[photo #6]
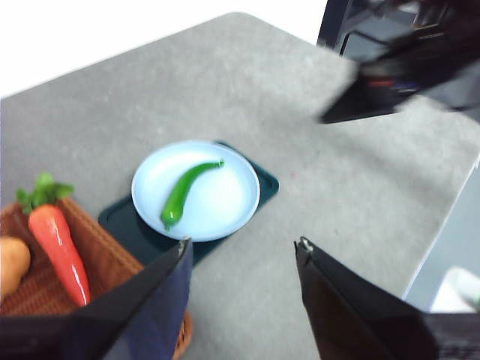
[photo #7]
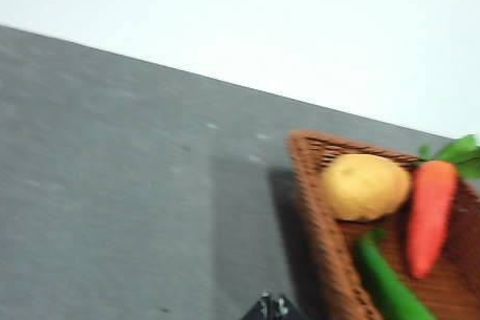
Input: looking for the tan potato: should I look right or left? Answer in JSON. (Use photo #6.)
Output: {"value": "left"}
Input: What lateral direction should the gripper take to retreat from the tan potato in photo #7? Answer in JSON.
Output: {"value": "left"}
